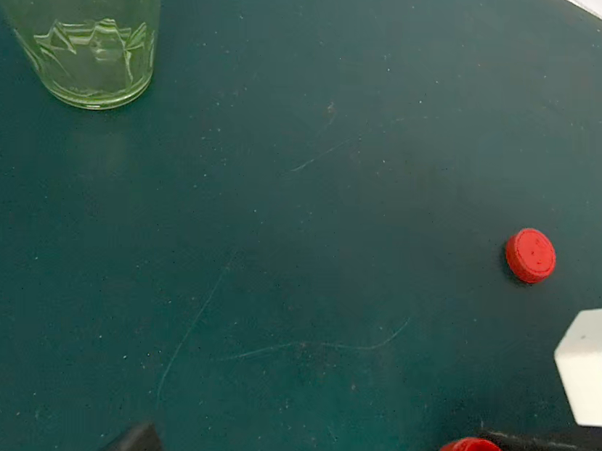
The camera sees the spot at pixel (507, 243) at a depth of 12.3 in.
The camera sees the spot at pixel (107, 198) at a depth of 11.3 in.
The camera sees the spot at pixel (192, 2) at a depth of 13.7 in.
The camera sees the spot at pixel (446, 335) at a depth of 11.3 in.
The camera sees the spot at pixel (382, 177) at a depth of 12.6 in.
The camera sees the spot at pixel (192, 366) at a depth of 10.2 in.
